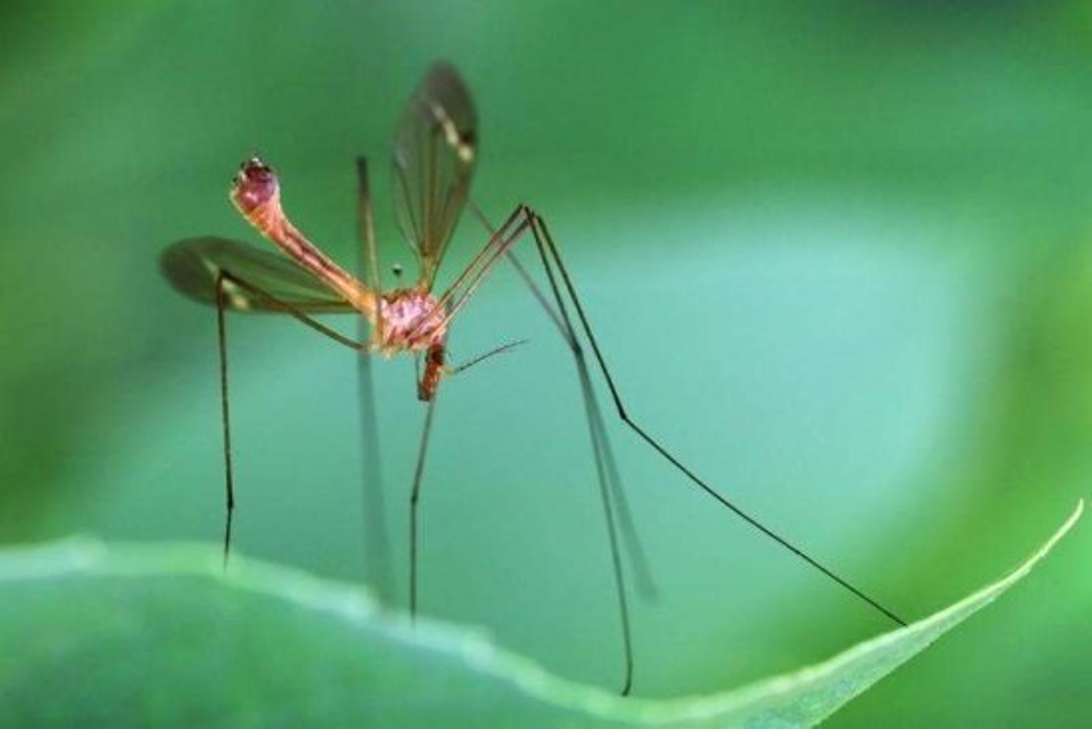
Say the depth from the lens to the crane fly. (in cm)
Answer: The depth is 13.2 cm.
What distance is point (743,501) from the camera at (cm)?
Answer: The depth is 10.5 cm.
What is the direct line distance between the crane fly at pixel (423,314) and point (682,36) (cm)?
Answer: Roughly 1.9 cm in a straight line.
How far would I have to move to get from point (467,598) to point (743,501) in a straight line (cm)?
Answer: Looks like 1.2 cm.
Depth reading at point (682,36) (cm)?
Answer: Depth: 13.6 cm.
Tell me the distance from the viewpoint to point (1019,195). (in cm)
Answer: Depth: 12.3 cm.
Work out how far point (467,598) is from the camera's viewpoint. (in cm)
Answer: That's 10.0 cm.
